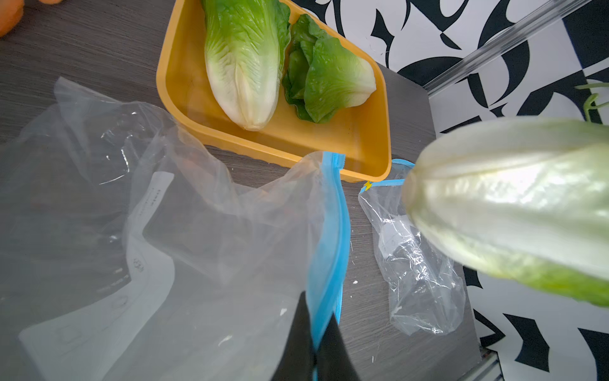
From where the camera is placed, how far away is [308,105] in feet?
1.094

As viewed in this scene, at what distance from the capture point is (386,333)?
37.4 cm

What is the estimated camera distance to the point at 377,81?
417 mm

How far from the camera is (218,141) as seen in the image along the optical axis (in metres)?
0.260

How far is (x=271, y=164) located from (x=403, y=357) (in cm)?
39.7

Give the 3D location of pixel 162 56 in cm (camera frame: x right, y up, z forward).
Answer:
(-14.6, 11.8, 21.0)

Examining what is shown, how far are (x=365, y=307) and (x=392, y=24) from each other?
57.6 centimetres

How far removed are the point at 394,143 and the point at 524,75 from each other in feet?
1.170

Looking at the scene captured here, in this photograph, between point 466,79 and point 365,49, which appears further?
point 466,79

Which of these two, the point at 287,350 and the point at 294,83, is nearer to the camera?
the point at 287,350

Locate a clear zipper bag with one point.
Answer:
(197,231)

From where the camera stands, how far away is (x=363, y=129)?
436 millimetres

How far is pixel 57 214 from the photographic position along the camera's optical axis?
0.630 ft

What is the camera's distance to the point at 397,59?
0.606m

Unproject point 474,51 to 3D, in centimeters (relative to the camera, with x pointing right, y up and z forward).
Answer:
(46.4, 34.7, 59.9)

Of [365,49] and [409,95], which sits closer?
[365,49]

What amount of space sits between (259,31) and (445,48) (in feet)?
1.881

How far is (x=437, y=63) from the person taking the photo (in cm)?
63.3
